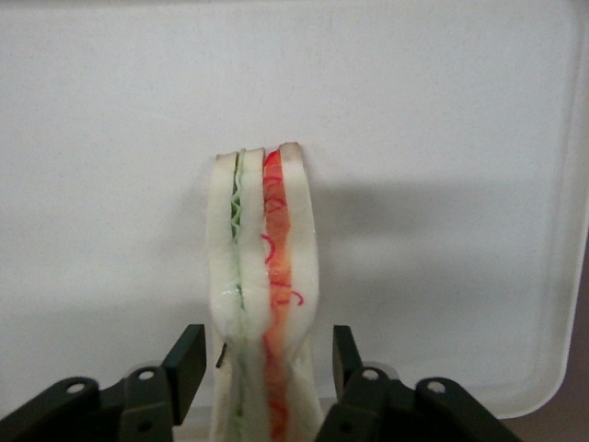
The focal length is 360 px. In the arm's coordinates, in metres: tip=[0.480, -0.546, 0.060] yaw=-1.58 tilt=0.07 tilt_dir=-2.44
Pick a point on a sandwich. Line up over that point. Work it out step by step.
Sandwich: pixel (262, 277)
Going straight down, the gripper lands at: (270, 340)
Gap right in the image ~ -0.002 m
Gap up in the image ~ 0.032 m
Image right, in the arm's axes = (cos(yaw), sin(yaw)) = (cos(-1.58), sin(-1.58)) = (-0.009, -1.000)
Image up, in the arm's axes = (-sin(yaw), cos(yaw)) = (1.000, -0.009)
Move = gap right * image right + gap up * image up = -0.002 * (-0.009, -1.000) + 0.032 * (1.000, -0.009) = (0.032, 0.002) m
Goal = tip + move = (0.480, -0.546) + (0.032, 0.002) = (0.512, -0.544) m
Distance to move = sqrt(0.032**2 + 0.002**2) = 0.032 m
Lined up before the move (within 0.02 m)? 0.032 >= 0.02, so no
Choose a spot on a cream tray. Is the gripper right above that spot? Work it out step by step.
Cream tray: pixel (442, 138)
Going straight down, the gripper lands at: (270, 340)
Gap right in the image ~ 0.098 m
Gap up in the image ~ 0.090 m
Image right, in the arm's axes = (cos(yaw), sin(yaw)) = (cos(-1.58), sin(-1.58)) = (-0.009, -1.000)
Image up, in the arm's axes = (-sin(yaw), cos(yaw)) = (1.000, -0.009)
Move = gap right * image right + gap up * image up = 0.098 * (-0.009, -1.000) + 0.090 * (1.000, -0.009) = (0.089, -0.099) m
Goal = tip + move = (0.480, -0.546) + (0.089, -0.099) = (0.569, -0.645) m
Distance to move = sqrt(0.089**2 + (-0.099)**2) = 0.133 m
Lined up (within 0.02 m)? 0.133 >= 0.02, so no
